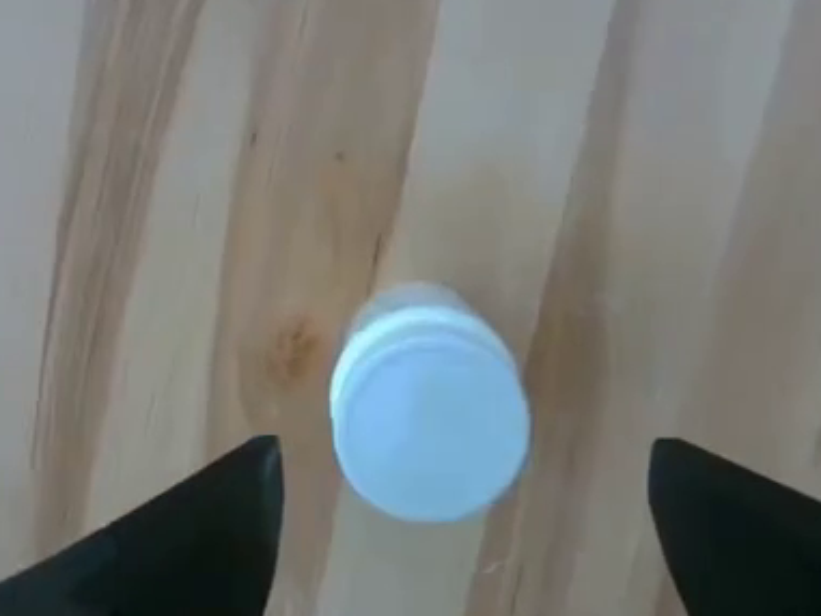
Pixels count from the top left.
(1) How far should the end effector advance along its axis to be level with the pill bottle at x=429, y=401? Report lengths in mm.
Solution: 10 millimetres.
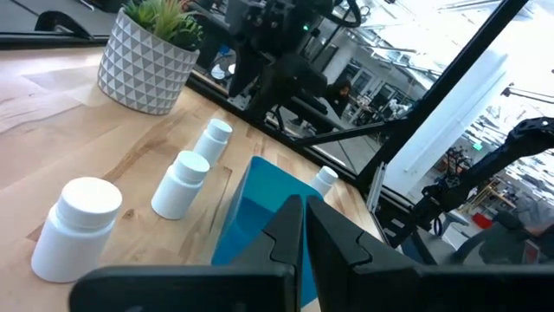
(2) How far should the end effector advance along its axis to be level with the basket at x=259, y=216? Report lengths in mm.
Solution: 282 millimetres.
